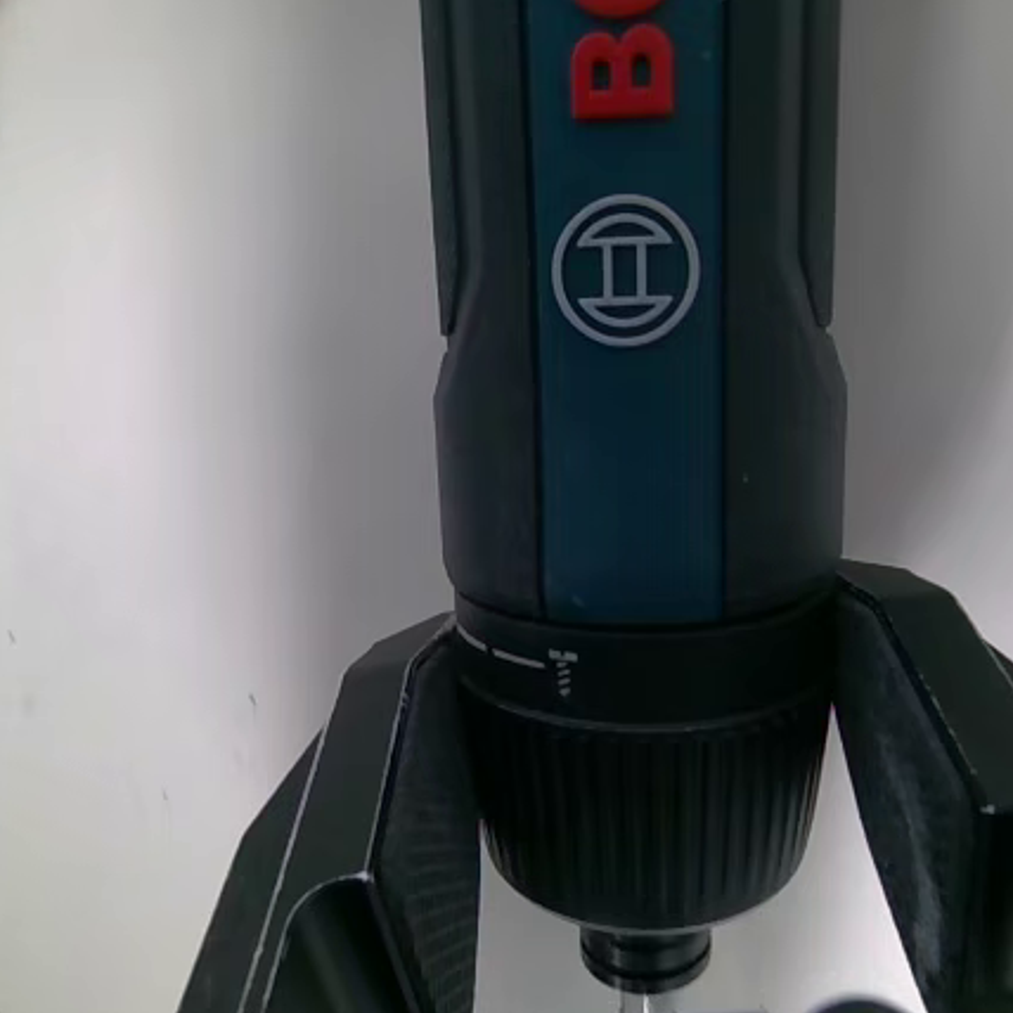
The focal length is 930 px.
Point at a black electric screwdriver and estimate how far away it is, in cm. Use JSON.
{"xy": [642, 398], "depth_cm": 7.3}
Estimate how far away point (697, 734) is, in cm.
8.1
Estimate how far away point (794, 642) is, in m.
0.082
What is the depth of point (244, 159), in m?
0.124
